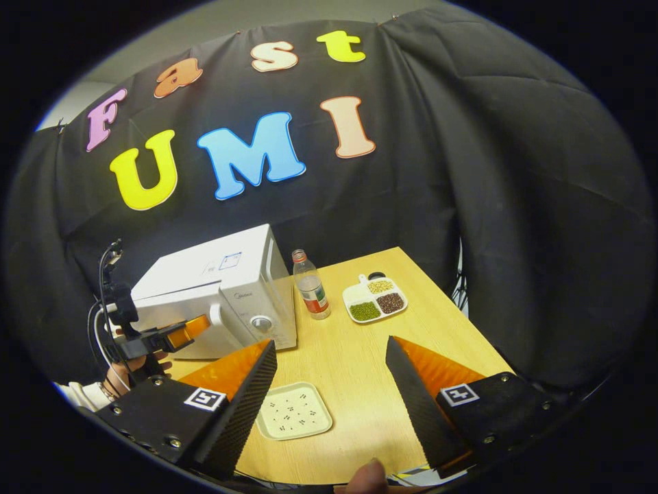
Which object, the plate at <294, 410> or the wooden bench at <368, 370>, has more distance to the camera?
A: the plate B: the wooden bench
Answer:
B
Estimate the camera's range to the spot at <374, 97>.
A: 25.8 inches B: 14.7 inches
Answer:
A
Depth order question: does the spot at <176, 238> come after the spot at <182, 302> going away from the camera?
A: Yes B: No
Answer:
A
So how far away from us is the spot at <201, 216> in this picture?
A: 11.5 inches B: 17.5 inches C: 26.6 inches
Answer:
C
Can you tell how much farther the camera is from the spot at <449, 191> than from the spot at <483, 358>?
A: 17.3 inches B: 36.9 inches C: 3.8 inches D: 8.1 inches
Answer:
A
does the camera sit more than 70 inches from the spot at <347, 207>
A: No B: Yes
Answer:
A
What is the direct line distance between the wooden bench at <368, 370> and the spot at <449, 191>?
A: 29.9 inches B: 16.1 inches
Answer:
A
